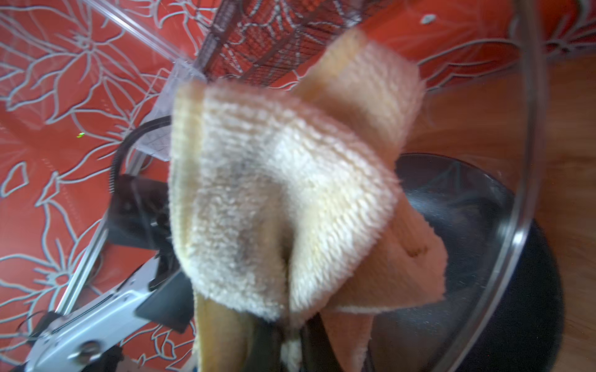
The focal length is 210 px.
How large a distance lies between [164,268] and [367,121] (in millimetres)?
281

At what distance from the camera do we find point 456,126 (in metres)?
0.374

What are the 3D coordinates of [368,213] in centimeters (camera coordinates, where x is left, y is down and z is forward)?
(-2.1, 0.8, 5.6)

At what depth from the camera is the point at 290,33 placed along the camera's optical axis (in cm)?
46.7

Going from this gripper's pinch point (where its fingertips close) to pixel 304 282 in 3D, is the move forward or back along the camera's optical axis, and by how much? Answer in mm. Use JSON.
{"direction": "back", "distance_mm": 25}

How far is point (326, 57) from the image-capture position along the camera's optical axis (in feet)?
0.208

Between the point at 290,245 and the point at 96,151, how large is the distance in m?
0.773

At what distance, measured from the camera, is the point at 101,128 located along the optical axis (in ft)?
1.985

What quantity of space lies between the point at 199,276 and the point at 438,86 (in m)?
0.546

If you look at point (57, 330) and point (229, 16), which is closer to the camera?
point (57, 330)

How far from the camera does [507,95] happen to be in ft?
1.089

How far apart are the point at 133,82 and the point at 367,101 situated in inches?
32.31

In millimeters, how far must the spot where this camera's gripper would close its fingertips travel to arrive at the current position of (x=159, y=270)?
225

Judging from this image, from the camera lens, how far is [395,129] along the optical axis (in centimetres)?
6.0

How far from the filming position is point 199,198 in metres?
0.061

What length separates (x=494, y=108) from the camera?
340 millimetres

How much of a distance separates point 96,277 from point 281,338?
2.653ft

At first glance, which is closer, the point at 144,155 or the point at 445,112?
the point at 445,112

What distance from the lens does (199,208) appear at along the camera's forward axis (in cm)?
6.2

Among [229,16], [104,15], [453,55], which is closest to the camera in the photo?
[453,55]

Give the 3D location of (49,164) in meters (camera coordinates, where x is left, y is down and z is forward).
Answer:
(0.636, -0.041, 0.548)

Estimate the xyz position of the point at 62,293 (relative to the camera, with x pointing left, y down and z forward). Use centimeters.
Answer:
(62.1, 28.5, 56.6)

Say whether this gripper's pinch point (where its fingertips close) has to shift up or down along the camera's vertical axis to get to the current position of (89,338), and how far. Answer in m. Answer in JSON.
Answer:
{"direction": "down", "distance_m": 0.130}

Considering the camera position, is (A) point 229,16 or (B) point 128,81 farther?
(B) point 128,81

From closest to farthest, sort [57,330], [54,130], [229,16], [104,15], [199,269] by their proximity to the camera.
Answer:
[199,269]
[57,330]
[229,16]
[54,130]
[104,15]

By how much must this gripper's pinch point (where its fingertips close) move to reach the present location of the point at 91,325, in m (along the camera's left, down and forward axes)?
(0.243, 0.114, 0.158)

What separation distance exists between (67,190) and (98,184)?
66 mm
